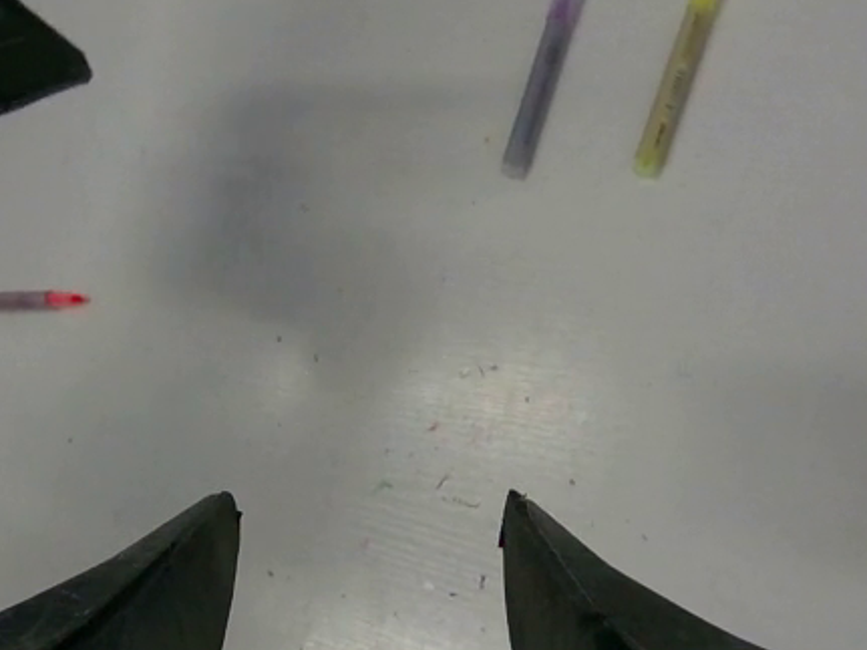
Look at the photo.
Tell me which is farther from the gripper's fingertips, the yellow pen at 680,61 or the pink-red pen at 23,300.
pink-red pen
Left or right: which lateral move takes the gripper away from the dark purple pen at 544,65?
left
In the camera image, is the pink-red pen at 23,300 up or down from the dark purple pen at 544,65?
down
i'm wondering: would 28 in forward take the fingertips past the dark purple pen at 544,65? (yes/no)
Yes.
